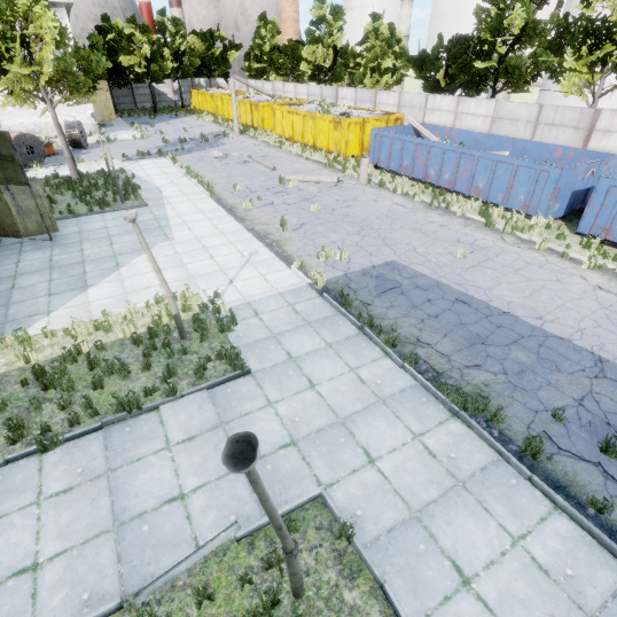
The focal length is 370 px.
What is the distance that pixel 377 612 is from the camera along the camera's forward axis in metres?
4.67

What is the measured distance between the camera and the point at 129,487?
234 inches

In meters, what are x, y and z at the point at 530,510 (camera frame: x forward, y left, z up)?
(5.73, -3.38, -3.08)

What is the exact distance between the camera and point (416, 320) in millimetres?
9793

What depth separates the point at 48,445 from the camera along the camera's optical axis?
6.41 m

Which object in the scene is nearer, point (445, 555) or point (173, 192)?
point (445, 555)

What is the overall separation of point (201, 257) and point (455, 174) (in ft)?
43.4

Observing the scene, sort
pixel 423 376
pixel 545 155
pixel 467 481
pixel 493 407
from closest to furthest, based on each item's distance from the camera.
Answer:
pixel 467 481, pixel 493 407, pixel 423 376, pixel 545 155

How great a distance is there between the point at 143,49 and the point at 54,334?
49.6 meters

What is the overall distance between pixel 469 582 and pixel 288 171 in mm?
21980

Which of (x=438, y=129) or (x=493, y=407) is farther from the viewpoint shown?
(x=438, y=129)

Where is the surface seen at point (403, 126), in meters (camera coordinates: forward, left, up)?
(23.43, -6.05, 11.68)

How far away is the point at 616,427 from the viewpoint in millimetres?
6930

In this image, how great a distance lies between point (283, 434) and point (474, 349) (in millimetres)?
5003

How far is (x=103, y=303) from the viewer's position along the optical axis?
10.4 meters

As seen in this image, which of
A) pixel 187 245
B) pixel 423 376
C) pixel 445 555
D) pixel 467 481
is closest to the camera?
pixel 445 555

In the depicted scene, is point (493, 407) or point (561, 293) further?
point (561, 293)

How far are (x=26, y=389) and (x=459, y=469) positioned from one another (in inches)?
341

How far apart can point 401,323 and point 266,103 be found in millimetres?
32087

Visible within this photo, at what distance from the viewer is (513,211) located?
53.9 ft

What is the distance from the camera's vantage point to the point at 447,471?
6242 millimetres

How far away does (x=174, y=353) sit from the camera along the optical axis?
8.64 metres

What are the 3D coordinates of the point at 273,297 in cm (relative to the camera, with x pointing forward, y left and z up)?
(1070, 103, 33)
